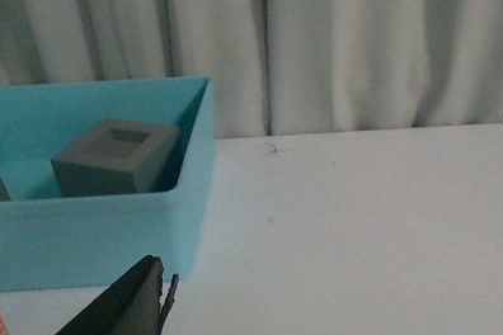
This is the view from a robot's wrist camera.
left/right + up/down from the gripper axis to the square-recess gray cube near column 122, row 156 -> 18.8 cm to the left and 18.5 cm down
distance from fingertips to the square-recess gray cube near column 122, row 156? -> 43.5 cm
